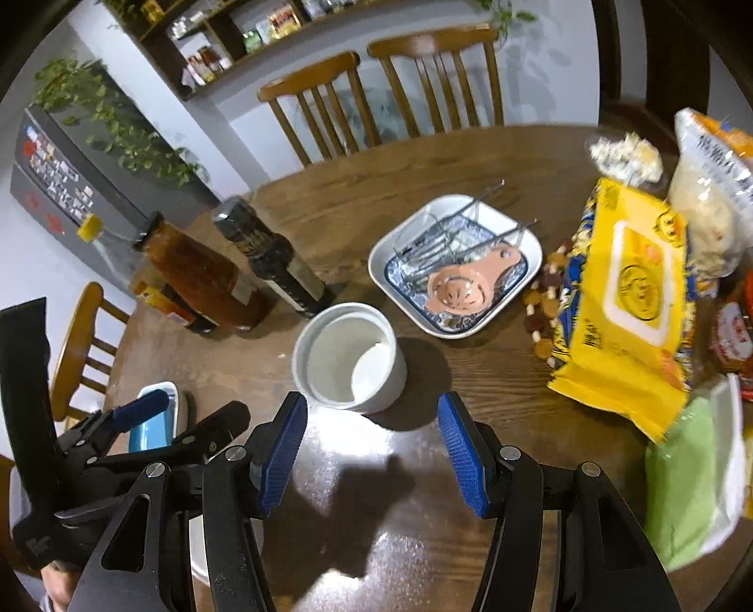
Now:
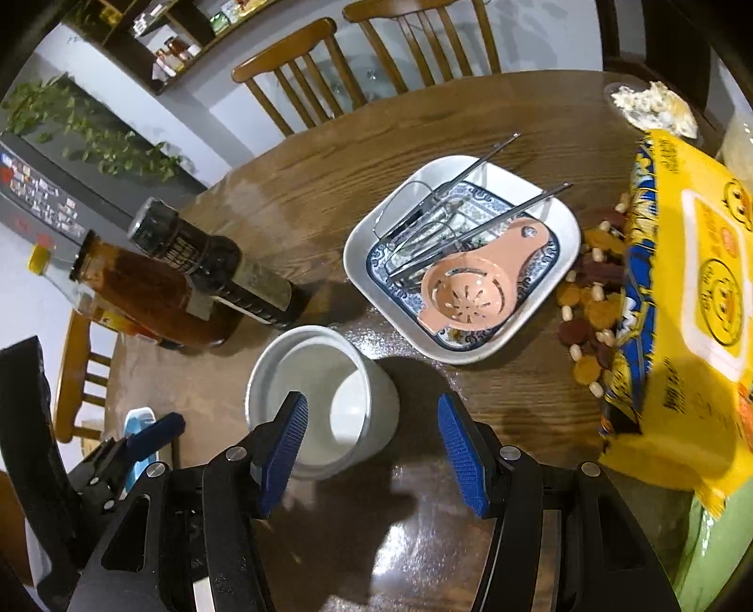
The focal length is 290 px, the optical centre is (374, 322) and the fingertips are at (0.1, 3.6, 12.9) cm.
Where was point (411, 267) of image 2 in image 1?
[418, 275]
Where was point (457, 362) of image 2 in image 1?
[449, 337]
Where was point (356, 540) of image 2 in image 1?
[355, 513]
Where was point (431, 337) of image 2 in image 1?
[431, 323]
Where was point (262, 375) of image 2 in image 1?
[304, 345]
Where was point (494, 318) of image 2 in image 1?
[477, 310]
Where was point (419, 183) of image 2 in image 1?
[428, 214]
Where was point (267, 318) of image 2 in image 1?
[302, 306]
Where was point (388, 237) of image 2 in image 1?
[402, 253]
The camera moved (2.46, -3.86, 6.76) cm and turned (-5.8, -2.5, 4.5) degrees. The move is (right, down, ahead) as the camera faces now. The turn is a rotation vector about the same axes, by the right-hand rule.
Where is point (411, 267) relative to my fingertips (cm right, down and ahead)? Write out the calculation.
Same point in image 1: (418, 275)
Lens distortion: small
Without the rotation = (418, 275) rotated by (5.8, 2.5, -4.5) degrees = (427, 240)
Shift in y = 240 - 267 = -27 px
Pixels from centre = 240 - 322 = -82 px
Depth = (focal length × move down - pixels from centre × move ahead) / shift = (290 × (-3.86) - (-82) × 6.76) / (-27) = (-1119.4 - (-554.32)) / (-27) = -565.08 / (-27) = 20.9 cm
Right of the camera = (x - centre x) × depth / focal length = (411 - 374) × 20.9 / 290 = 2.7 cm
Down from the camera = (y - centre y) × depth / focal length = (267 - 322) × 20.9 / 290 = -4.0 cm
Offset = (right, down, depth) - fingertips = (2.7, -4.0, 20.9) - (0.1, 3.6, 12.9) = (2.6, -7.6, 8.0) cm
Is that point where the fingertips would close? no
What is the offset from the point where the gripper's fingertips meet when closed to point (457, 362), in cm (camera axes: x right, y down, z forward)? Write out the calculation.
Same point in image 1: (449, 337)
Lens distortion: small
Without the rotation = (449, 337) rotated by (5.8, 2.5, -4.5) degrees = (463, 301)
Shift in y = 301 - 362 = -61 px
Pixels from centre = 301 - 322 = -21 px
Depth = (focal length × move down - pixels from centre × move ahead) / shift = (290 × (-3.86) - (-21) × 6.76) / (-61) = (-1119.4 - (-141.96)) / (-61) = -977.44 / (-61) = 16.0 cm
Right of the camera ≈ 4.8 cm
Down from the camera ≈ 2.3 cm
Offset = (right, down, depth) - fingertips = (4.8, 2.3, 16.0) - (0.1, 3.6, 12.9) = (4.7, -1.3, 3.1) cm
Is that point where the fingertips would close? no
